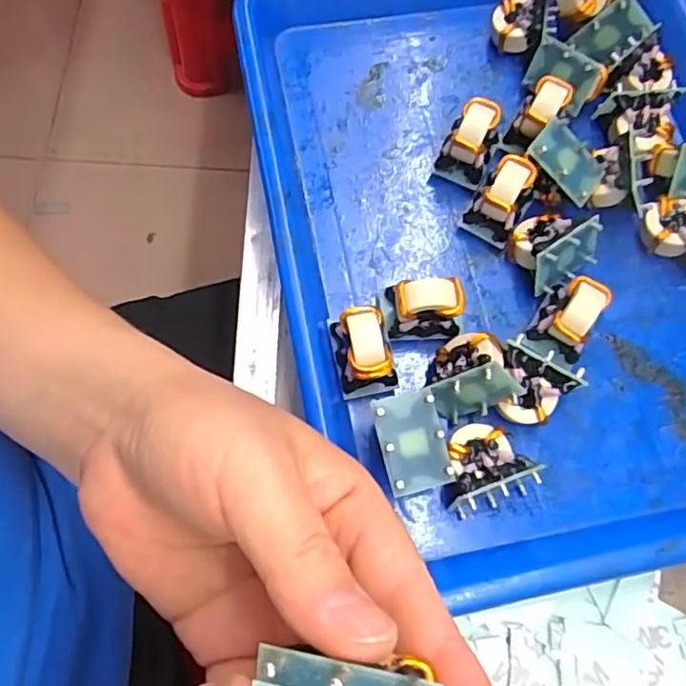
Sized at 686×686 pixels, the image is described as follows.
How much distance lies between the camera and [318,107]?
0.328 metres

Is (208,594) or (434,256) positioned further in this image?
(434,256)

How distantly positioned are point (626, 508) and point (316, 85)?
267 millimetres

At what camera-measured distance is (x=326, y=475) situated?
0.168 m

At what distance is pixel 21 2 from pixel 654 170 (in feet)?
4.912

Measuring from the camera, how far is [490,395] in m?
0.257

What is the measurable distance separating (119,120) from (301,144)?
0.964m

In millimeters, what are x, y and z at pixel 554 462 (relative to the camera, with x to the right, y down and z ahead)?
(96, 54, 270)

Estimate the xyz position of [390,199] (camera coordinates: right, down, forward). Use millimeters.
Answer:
(25, -75, 314)

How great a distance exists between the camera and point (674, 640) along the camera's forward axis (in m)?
0.245

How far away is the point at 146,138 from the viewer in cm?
114.4

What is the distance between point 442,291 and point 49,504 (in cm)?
21.7

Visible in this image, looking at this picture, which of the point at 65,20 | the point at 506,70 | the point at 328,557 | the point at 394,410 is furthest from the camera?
the point at 65,20

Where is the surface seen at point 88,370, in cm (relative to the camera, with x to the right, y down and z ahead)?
(-8.3, 0.9, 19.3)

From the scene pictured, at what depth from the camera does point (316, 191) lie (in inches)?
12.25

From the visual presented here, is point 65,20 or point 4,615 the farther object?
point 65,20

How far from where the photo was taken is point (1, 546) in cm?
25.1

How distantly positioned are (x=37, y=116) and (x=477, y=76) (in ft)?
4.819

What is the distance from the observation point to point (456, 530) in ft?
0.840

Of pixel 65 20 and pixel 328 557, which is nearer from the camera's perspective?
pixel 328 557

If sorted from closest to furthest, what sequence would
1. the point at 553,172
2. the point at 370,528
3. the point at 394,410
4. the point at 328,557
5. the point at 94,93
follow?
the point at 328,557 < the point at 370,528 < the point at 394,410 < the point at 553,172 < the point at 94,93

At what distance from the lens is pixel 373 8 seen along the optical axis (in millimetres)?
344

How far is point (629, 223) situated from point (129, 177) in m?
1.060
